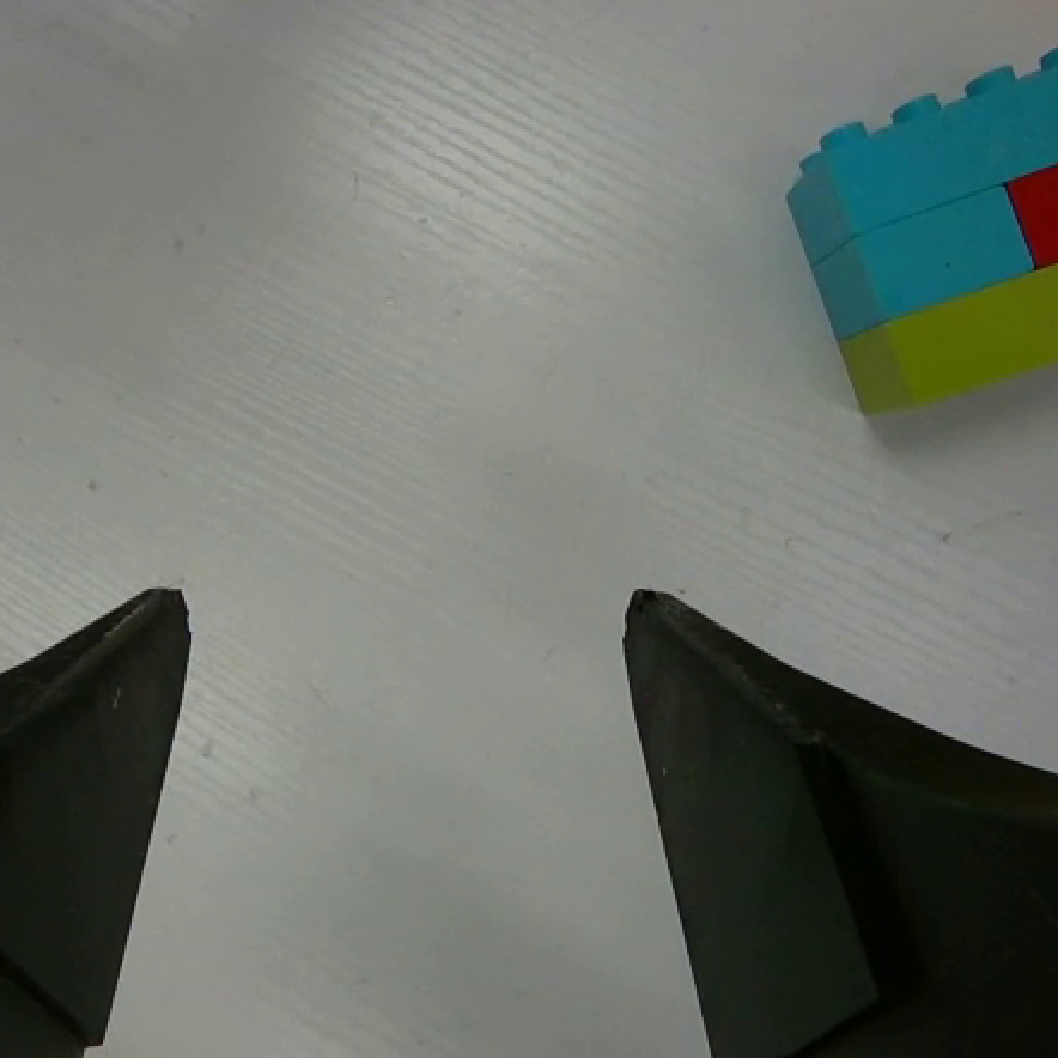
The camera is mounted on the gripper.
Measure the width of the teal brick at (x=965, y=245) from the image. Give it in cm. 2
